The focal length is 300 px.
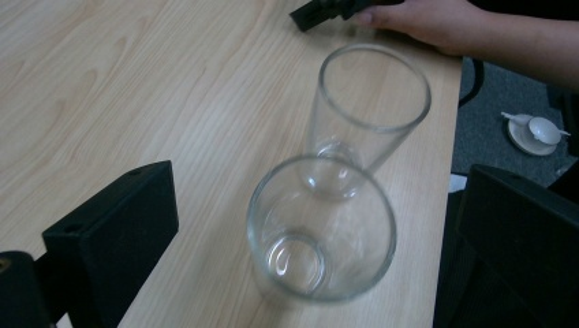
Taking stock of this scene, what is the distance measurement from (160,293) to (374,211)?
0.520 feet

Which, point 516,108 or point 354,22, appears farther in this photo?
point 516,108

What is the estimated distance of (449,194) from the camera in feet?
1.047

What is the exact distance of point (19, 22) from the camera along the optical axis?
0.306 metres

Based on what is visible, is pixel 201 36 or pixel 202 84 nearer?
pixel 202 84

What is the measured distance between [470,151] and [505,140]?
161 millimetres

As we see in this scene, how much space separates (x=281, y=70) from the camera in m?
0.309

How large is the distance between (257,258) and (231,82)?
0.711 feet

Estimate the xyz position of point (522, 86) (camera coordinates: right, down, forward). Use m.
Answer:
(0.940, -0.314, 1.188)

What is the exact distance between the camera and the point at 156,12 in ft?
1.087

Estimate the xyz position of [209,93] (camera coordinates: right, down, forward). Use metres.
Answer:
(-0.077, -0.068, 0.286)

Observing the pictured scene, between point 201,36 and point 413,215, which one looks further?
point 201,36

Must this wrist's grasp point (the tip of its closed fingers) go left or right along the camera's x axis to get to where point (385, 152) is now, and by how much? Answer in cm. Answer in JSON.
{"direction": "right", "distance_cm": 4.6}

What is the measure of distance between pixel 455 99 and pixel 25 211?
1.311ft

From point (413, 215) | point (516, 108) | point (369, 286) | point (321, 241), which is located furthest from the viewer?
point (516, 108)

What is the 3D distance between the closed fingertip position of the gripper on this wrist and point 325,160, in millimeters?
27

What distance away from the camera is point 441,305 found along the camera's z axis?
0.858ft

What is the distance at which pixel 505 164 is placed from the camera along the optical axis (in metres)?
0.997

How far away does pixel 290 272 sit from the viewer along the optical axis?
0.215 m

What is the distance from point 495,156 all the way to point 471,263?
36.53 inches

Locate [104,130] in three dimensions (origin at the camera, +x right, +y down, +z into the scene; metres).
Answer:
(-0.161, -0.029, 0.256)

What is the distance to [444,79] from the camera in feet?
1.069

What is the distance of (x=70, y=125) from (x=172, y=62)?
10.9cm

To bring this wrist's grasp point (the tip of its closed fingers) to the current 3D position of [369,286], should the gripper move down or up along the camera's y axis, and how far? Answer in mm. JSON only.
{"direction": "down", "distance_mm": 39}

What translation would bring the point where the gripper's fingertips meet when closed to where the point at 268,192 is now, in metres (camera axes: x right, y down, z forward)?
(-0.019, 0.005, 0.025)

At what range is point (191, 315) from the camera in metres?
0.198

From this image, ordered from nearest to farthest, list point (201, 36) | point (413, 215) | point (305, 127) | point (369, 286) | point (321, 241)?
point (369, 286), point (321, 241), point (413, 215), point (305, 127), point (201, 36)
